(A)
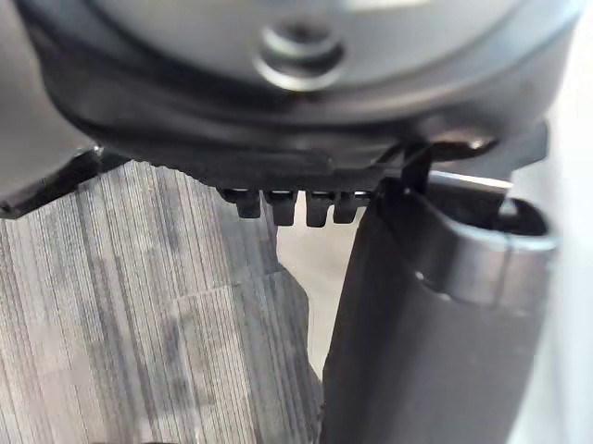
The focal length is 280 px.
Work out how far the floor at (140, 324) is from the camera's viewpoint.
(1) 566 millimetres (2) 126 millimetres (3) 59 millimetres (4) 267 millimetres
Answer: (1) 566 millimetres
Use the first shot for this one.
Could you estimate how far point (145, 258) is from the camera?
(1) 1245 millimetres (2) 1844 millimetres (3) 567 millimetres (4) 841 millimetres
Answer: (3) 567 millimetres
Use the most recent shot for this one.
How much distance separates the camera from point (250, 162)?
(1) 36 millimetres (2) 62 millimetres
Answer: (2) 62 millimetres
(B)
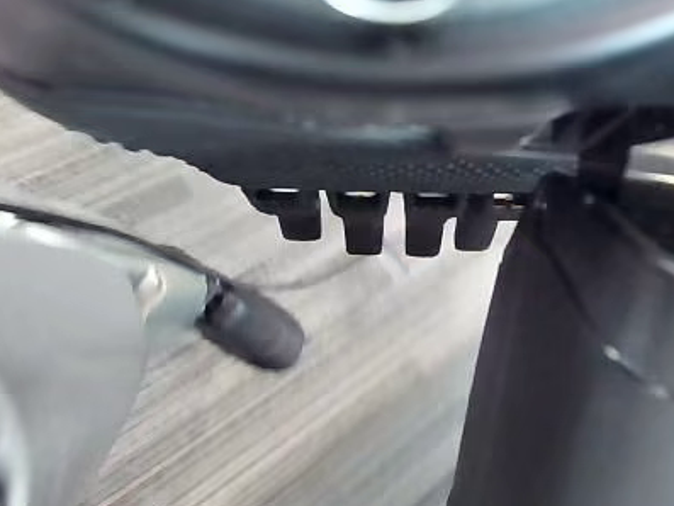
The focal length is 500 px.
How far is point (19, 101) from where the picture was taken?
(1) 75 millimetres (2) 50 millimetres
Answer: (1) 75 millimetres
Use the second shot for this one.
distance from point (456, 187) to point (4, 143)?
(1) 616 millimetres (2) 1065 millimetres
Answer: (1) 616 millimetres
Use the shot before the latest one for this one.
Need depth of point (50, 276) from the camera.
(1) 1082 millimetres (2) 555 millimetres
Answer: (2) 555 millimetres
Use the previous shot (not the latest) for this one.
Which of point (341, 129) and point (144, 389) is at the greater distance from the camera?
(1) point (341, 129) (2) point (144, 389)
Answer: (2) point (144, 389)
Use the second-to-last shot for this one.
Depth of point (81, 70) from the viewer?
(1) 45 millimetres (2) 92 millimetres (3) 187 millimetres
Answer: (1) 45 millimetres
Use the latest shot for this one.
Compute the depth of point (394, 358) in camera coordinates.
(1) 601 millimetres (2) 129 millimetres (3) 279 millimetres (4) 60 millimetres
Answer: (1) 601 millimetres
